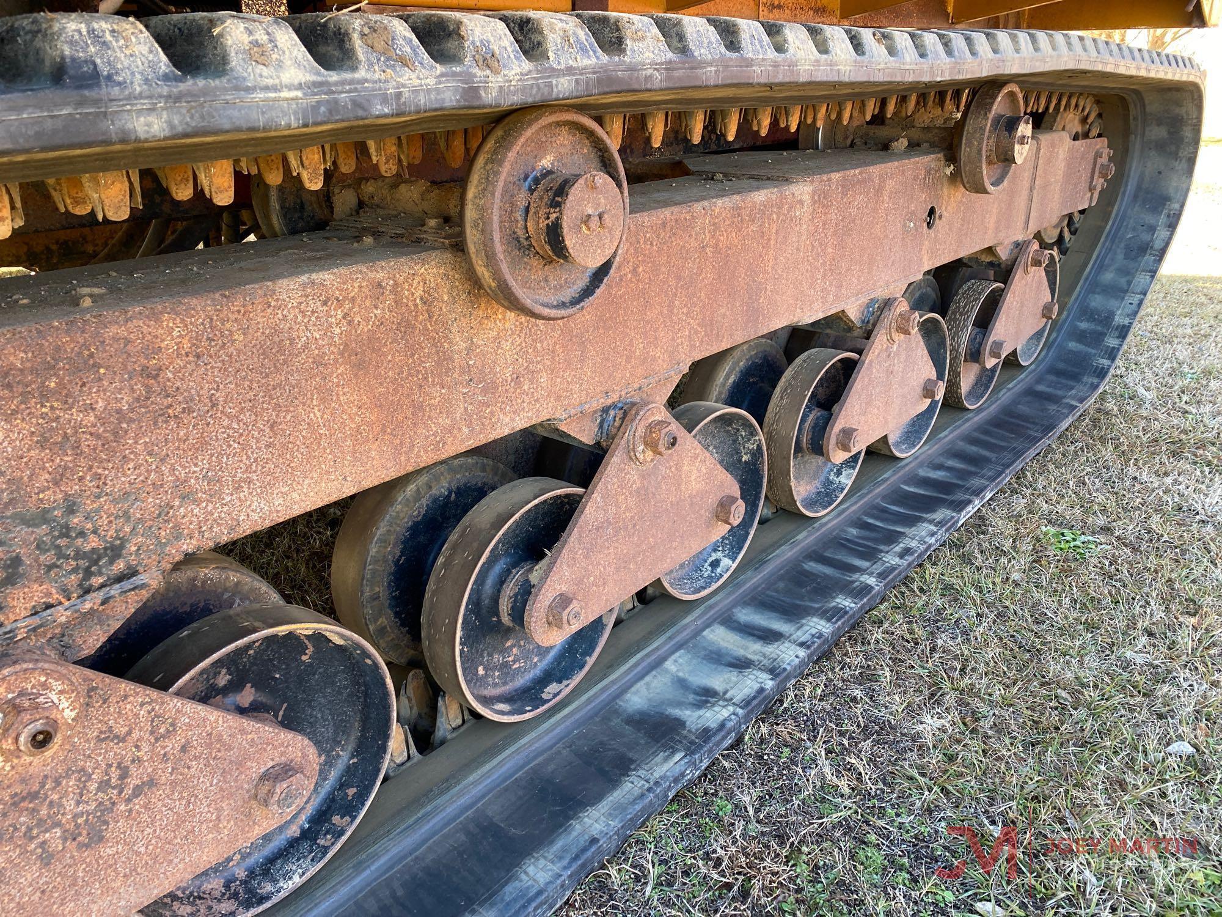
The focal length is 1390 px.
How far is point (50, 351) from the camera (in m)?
1.012
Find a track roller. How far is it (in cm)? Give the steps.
Position in the image: (496, 605)
Endpoints: (496, 718), (511, 483)
Size in pixels = √((511 − 496)² + (718 − 483)²) = 235 px
True size ≈ 25.0 cm
Distance = focal length × true size ÷ size in pixels = 1390 × 25.0 ÷ 235 = 147.9 cm
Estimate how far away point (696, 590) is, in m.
1.736
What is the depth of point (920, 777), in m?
1.560
